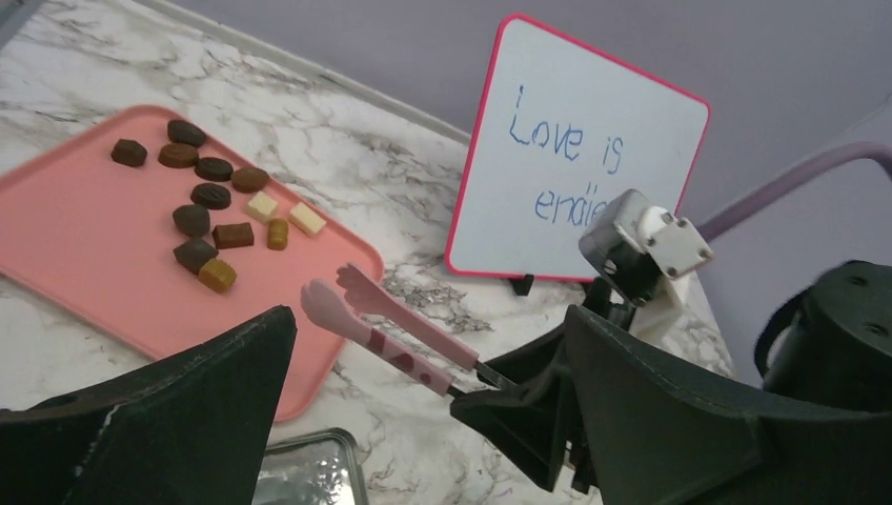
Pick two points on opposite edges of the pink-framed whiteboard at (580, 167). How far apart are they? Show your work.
Physical size ≈ 29.7 cm
Edges: (553, 278), (608, 54)
Size in the image = √((608 − 553)² + (278 − 54)²) = 231 px
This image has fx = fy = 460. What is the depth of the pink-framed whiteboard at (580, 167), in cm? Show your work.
Distance = focal length × physical size ÷ size in the image = 460 × 29.7 ÷ 231 = 59.1 cm
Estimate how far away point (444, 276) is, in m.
0.574
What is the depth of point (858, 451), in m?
0.047
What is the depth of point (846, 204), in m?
0.779
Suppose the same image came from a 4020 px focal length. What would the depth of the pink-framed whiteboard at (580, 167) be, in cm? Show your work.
Distance = focal length × physical size ÷ size in the image = 4020 × 29.7 ÷ 231 = 516.9 cm
